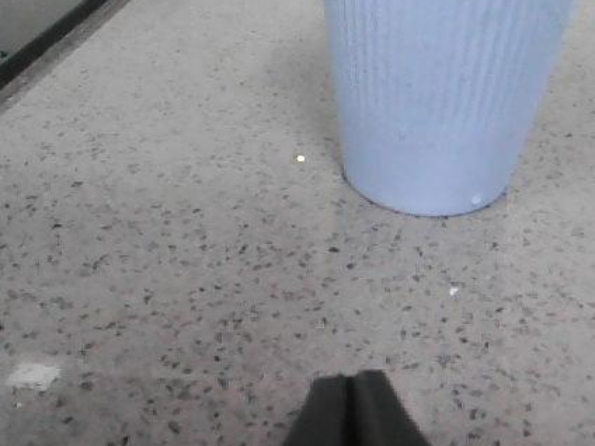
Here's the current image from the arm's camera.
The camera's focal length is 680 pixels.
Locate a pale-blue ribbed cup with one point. (446,58)
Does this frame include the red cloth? no
